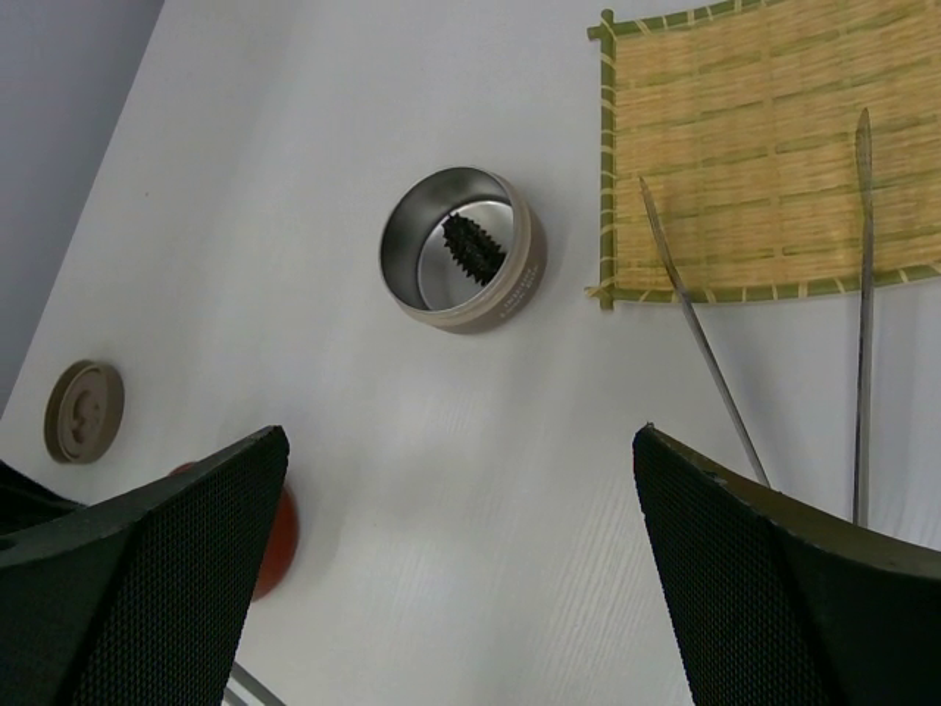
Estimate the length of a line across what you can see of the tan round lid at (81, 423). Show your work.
Real size: about 11.1 cm
Edges: (75, 462), (92, 361)
Size in the image = sqrt((92 - 75)^2 + (462 - 361)^2) = 102 px
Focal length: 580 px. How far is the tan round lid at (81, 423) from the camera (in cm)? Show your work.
Distance from the camera = focal length * real size / size in the image = 580 * 11.1 / 102 = 63.1 cm
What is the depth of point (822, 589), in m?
0.071
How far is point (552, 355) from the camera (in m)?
0.399
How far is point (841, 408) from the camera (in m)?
0.313
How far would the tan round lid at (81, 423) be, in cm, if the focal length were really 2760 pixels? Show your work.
Distance from the camera = focal length * real size / size in the image = 2760 * 11.1 / 102 = 300.4 cm
